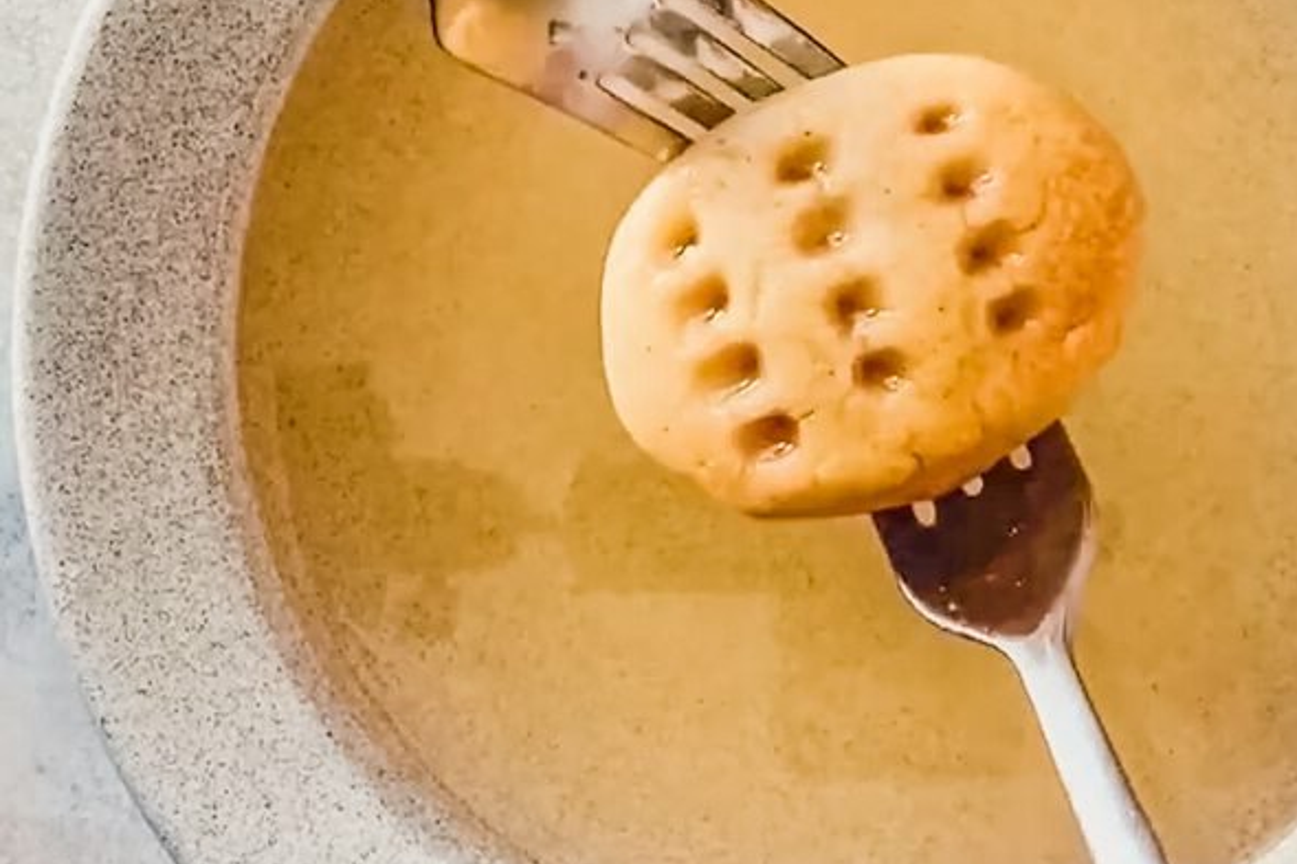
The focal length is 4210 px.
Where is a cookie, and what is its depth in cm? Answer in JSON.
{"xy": [869, 286], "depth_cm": 52.8}
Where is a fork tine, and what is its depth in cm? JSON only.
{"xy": [744, 25], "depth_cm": 54.6}
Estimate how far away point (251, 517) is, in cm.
56.9
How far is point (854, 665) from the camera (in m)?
0.577
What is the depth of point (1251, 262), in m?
0.576
